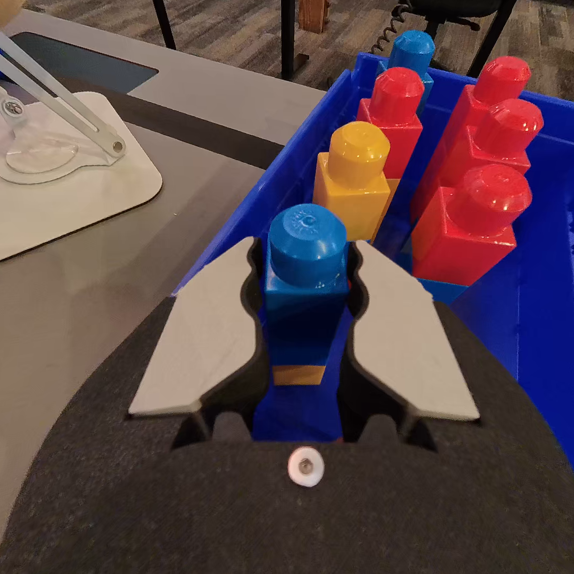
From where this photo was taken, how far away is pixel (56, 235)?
Roughly 26.0 centimeters from the viewpoint.

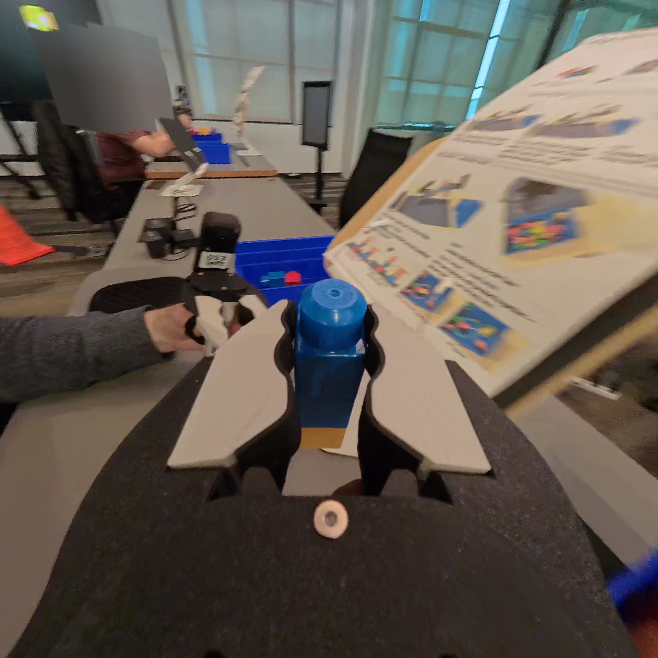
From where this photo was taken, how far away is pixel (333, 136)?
Roughly 477.3 centimeters from the viewpoint.

